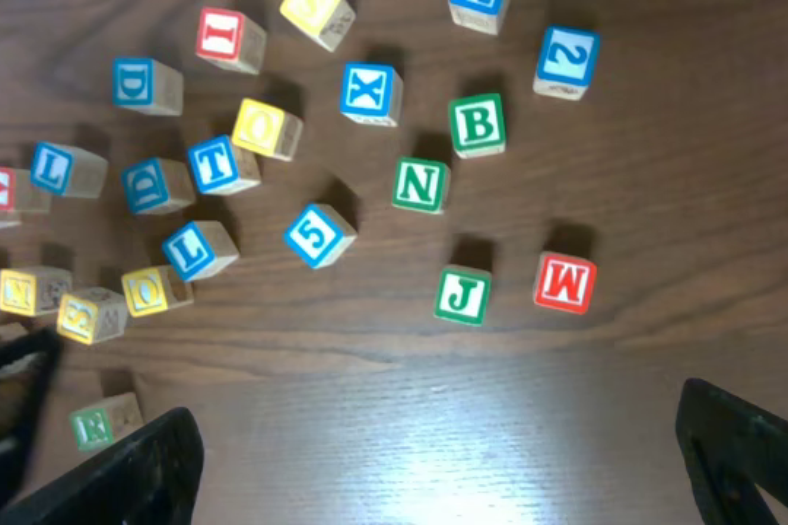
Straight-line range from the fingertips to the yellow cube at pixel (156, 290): 0.29 metres.
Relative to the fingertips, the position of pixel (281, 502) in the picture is lower.
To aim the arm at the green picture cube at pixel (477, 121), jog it 0.03 metres to the right and 0.03 metres up.
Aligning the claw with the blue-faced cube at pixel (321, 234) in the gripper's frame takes 0.06 metres to the left and 0.04 metres down.
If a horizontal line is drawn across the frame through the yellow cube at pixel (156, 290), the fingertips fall below it.
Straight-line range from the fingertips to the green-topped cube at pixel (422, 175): 0.20 metres.
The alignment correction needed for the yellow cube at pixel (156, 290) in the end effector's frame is 0.18 metres to the left and 0.08 metres down.
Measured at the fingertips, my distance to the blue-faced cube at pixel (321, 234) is 0.22 metres.
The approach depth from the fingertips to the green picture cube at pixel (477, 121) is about 0.21 metres.
